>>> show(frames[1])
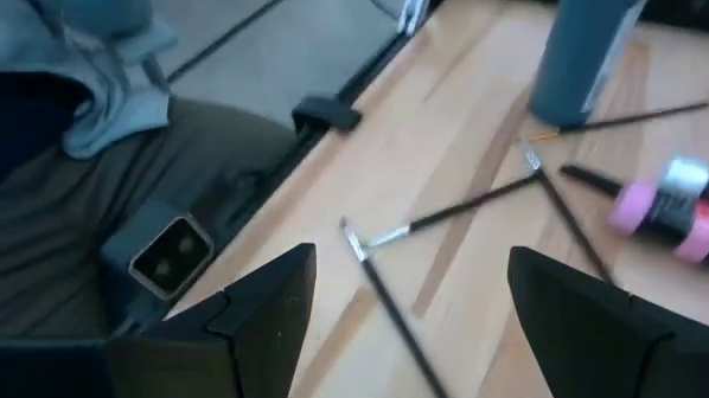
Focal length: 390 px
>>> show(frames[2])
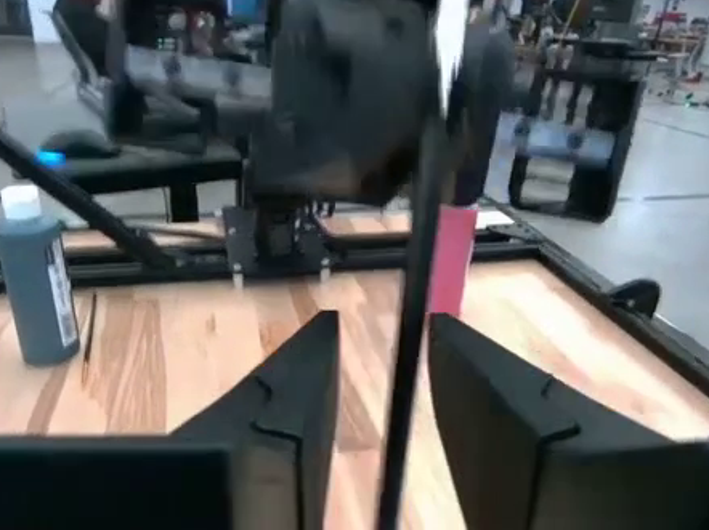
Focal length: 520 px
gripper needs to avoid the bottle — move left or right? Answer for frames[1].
left

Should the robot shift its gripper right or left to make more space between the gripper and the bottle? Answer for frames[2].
right

